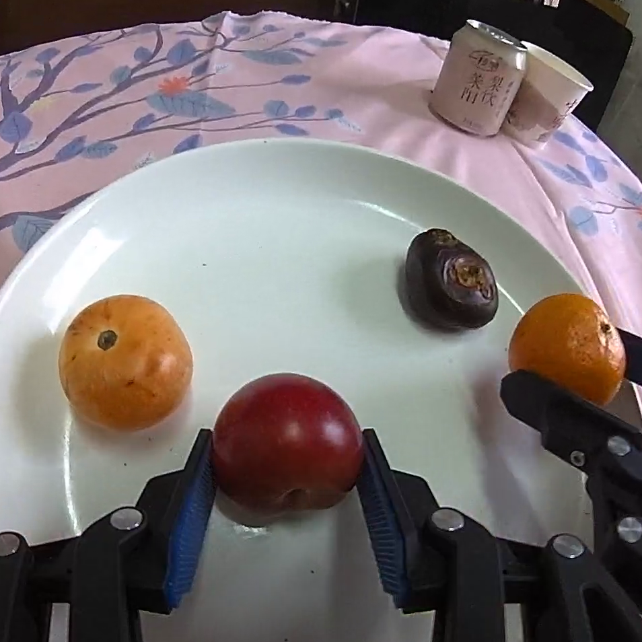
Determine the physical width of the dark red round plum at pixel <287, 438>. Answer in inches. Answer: Approximately 1.6 in.
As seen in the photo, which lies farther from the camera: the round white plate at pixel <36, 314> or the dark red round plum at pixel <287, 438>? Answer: The round white plate.
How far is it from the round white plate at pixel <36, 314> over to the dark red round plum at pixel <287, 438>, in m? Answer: Approximately 0.095 m.
